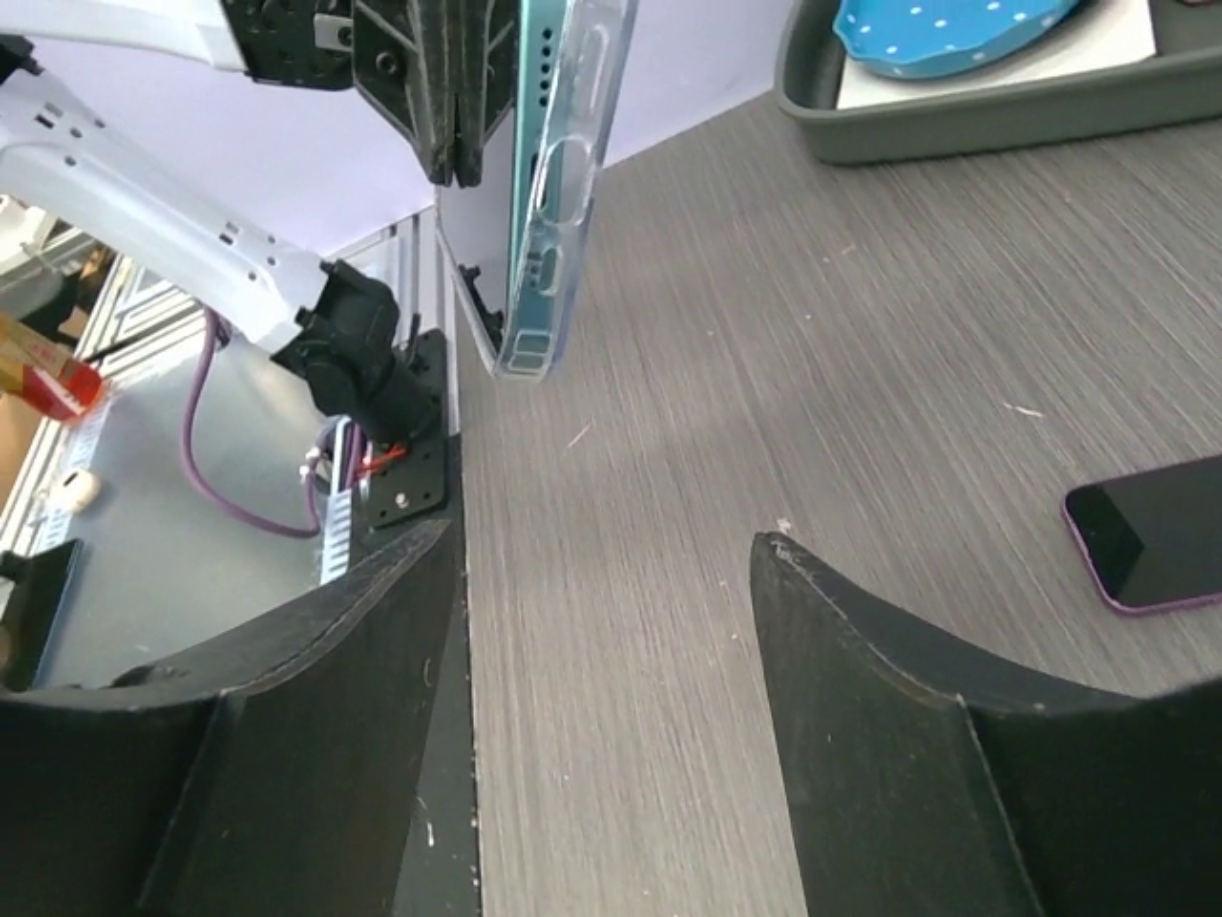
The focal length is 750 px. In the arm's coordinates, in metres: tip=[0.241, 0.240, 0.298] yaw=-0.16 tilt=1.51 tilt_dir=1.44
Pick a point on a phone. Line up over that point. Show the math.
Phone: pixel (1148, 526)
Where the gripper would land: (813, 818)
Gap right in the picture: about 0.184 m
Gap up in the picture: about 0.119 m
Picture right, in the arm's axes = (cos(yaw), sin(yaw)) = (cos(-0.16), sin(-0.16)) = (0.987, -0.159)
Picture up, in the arm's axes = (-sin(yaw), cos(yaw)) = (0.159, 0.987)
Move = gap right * picture right + gap up * picture up = 0.184 * (0.987, -0.159) + 0.119 * (0.159, 0.987) = (0.201, 0.088) m
Target = tip + move = (0.241, 0.240) + (0.201, 0.088) = (0.442, 0.328) m
Length of the move = sqrt(0.201^2 + 0.088^2) = 0.219 m
Lined up before moving (within 0.02 m)? 0.219 >= 0.02, so no
